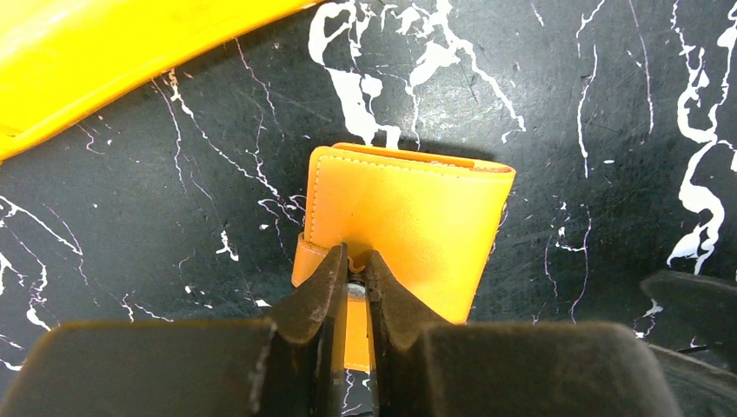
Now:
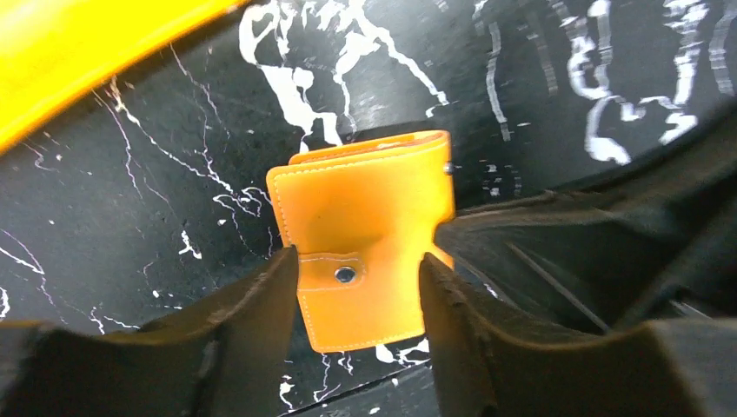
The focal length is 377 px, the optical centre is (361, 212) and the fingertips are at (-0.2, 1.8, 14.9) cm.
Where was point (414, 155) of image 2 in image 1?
[473, 181]
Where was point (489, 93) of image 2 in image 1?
[578, 123]
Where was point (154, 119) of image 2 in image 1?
[208, 113]
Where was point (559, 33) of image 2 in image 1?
[673, 62]
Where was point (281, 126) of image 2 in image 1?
[340, 134]
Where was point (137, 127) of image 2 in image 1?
[190, 119]
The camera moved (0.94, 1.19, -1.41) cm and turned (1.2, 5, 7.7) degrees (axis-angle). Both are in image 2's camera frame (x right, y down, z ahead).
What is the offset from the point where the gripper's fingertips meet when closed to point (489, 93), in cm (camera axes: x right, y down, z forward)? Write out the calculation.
In image 1: (578, 123)
Lens distortion: small
With the camera's turn undone = (578, 123) rotated by (-1.2, -5, -7.7) degrees = (523, 110)
Shift in x = 523 - 489 = 34 px
Pixels from centre = 523 - 361 = 162 px
Depth = (focal length × move right - pixels from centre × move ahead) / shift = (377 × 0.94 - 162 × (-1.41)) / 34 = (354.38 - (-228.42)) / 34 = 582.8 / 34 = 17.1 cm
Right of the camera = (x - centre x) × depth / focal length = (489 - 361) × 17.1 / 377 = 5.8 cm
Down from the camera = (y - centre y) × depth / focal length = (93 - 212) × 17.1 / 377 = -5.4 cm
Offset = (right, down, depth) - fingertips = (5.8, -5.4, 17.1) - (-0.2, 1.8, 14.9) = (6.0, -7.2, 2.2) cm
Would closing now pinch that exact spot? no
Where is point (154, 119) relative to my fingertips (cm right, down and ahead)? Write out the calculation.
In image 1: (208, 113)
Lens distortion: small
With the camera's turn undone = (208, 113) rotated by (-1.2, -5, -7.7) degrees = (157, 142)
Shift in y = 142 - 119 = 23 px
Pixels from centre = 142 - 212 = -70 px
Depth = (focal length × move down - pixels from centre × move ahead) / shift = (377 × 1.19 - (-70) × (-1.41)) / 23 = (448.63 - 98.7) / 23 = 349.93 / 23 = 15.2 cm
Right of the camera ≈ -8.5 cm
Down from the camera ≈ -3.8 cm
Offset = (right, down, depth) - fingertips = (-8.5, -3.8, 15.2) - (-0.2, 1.8, 14.9) = (-8.3, -5.6, 0.3) cm
Would closing now pinch that exact spot? no
